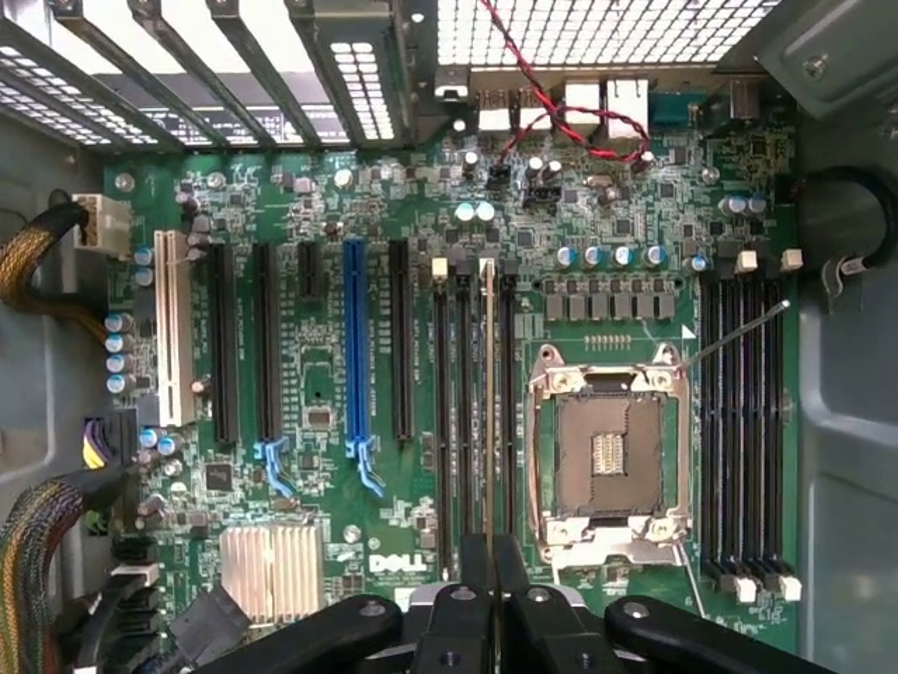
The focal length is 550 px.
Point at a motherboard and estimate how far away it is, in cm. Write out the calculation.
Position in the image: (382, 357)
Endpoints: (118, 409), (795, 380)
Size in the image = √((795 - 118)² + (409 - 380)²) = 678 px
True size ≈ 32.0 cm
Depth = focal length · true size / size in the image = 550 · 32.0 / 678 = 26.0 cm
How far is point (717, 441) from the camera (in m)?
0.26
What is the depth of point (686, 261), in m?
0.26
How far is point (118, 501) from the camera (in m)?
0.24
